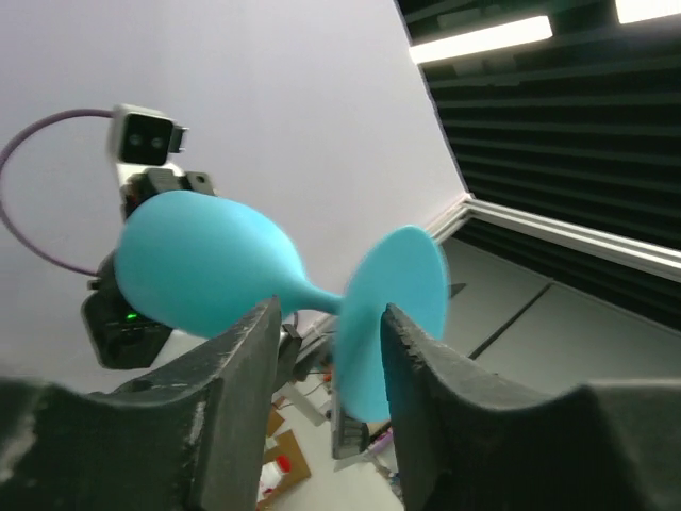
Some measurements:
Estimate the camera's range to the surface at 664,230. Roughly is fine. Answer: 229 cm
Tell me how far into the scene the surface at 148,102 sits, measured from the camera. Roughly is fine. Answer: 67 cm
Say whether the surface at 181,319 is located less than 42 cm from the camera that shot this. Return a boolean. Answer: true
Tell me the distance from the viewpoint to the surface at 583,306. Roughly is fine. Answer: 323 cm
